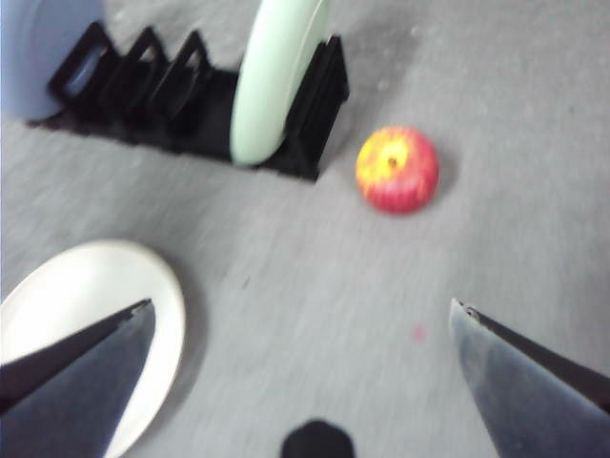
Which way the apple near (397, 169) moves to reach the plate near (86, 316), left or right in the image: left.
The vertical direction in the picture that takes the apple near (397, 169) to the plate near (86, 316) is down.
